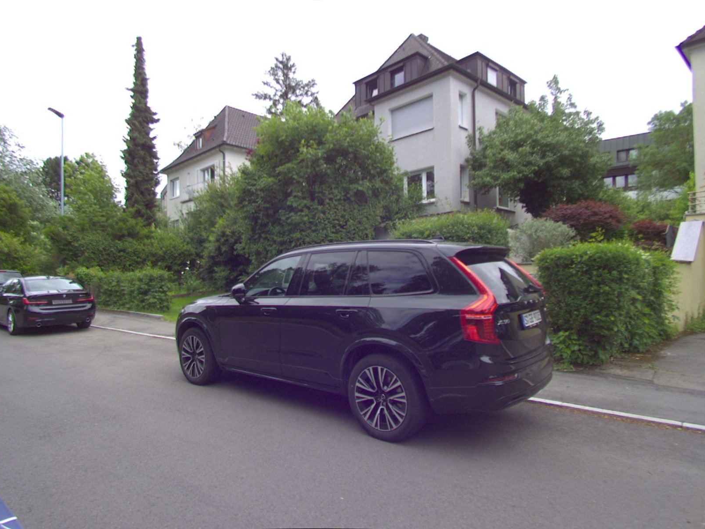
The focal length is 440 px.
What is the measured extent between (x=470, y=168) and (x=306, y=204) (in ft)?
24.8

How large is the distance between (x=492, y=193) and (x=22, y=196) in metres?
29.6

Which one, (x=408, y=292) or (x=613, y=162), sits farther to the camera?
(x=613, y=162)

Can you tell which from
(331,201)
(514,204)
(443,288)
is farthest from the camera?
(514,204)

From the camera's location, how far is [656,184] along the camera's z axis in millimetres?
40495

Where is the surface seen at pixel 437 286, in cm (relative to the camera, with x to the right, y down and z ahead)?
(70, 18, 372)

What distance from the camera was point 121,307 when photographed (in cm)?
1447

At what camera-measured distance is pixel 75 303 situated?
1072 cm

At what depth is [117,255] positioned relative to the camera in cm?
1801

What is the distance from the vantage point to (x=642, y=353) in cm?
716

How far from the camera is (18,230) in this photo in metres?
22.8

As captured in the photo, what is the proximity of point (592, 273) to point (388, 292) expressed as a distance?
3.52m

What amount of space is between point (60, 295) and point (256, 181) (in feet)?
20.4

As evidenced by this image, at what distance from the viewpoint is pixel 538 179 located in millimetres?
15835

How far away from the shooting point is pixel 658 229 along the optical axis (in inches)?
781

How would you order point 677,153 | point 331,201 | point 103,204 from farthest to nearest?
1. point 677,153
2. point 103,204
3. point 331,201

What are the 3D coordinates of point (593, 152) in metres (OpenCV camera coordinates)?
(8.31, -3.78, 15.89)

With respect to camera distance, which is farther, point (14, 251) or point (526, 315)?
point (14, 251)

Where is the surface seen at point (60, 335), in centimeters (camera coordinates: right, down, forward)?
(-719, 170, 1033)

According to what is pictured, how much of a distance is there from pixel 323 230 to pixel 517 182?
7512 millimetres

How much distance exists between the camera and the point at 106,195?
19.0m

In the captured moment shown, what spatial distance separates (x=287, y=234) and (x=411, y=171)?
25.1 ft

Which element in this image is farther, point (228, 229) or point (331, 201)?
point (228, 229)
